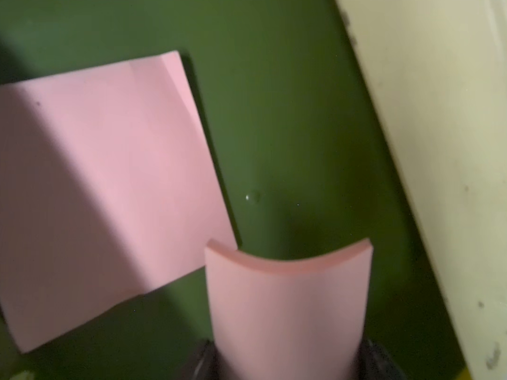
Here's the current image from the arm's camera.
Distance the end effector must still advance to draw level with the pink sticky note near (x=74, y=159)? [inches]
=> 1.4 inches.
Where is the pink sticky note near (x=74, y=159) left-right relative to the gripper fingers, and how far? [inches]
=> 2.8 inches left.
